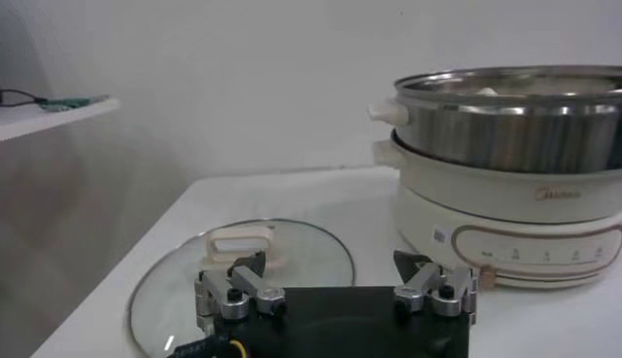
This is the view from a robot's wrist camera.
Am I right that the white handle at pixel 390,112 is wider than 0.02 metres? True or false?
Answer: true
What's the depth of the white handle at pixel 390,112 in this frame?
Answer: approx. 0.393 metres
